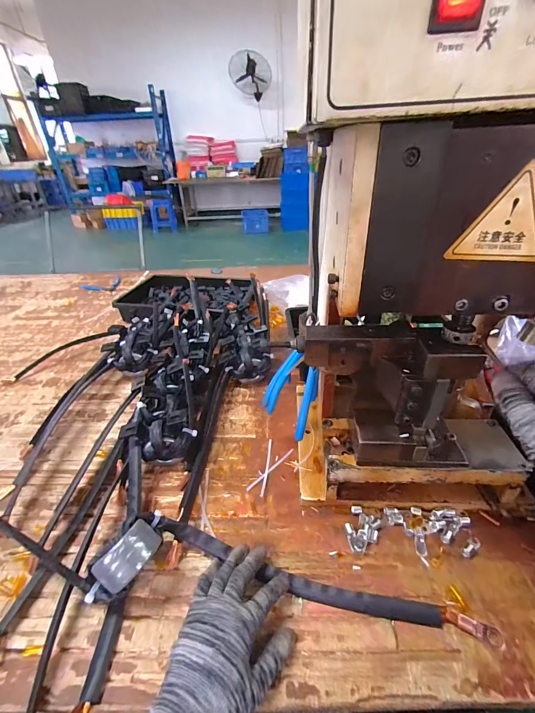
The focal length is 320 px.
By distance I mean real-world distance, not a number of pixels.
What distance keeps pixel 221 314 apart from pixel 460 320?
0.524 m

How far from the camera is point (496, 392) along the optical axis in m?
0.275

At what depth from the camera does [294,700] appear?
286mm

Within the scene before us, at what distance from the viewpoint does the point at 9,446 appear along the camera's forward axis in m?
0.542

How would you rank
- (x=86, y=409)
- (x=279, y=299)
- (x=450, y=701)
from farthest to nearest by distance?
(x=279, y=299)
(x=86, y=409)
(x=450, y=701)

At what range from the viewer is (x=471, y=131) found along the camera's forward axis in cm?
21.6

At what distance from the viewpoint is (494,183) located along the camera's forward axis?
228 millimetres

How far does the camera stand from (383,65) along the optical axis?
0.174 meters

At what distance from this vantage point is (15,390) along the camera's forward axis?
67.1 cm

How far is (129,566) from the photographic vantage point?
1.056 feet

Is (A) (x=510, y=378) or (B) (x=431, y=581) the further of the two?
(B) (x=431, y=581)

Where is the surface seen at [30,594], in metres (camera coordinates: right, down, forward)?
(-0.261, 0.263, 0.353)

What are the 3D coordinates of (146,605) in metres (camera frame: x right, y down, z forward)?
(-0.133, 0.274, 0.353)

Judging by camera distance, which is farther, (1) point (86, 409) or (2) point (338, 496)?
(1) point (86, 409)

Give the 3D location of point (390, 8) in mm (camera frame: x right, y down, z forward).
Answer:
(62, -176, 162)

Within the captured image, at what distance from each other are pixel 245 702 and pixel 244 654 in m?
0.031

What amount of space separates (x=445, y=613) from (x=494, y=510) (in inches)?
5.99

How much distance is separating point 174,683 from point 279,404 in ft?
1.302

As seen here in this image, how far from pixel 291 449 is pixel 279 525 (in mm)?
126

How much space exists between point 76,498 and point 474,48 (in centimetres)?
60.3

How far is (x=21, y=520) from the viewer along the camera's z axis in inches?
17.02

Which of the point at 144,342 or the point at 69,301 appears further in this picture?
the point at 69,301

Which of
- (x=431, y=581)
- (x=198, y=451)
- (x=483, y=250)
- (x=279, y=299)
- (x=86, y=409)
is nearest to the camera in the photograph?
(x=483, y=250)
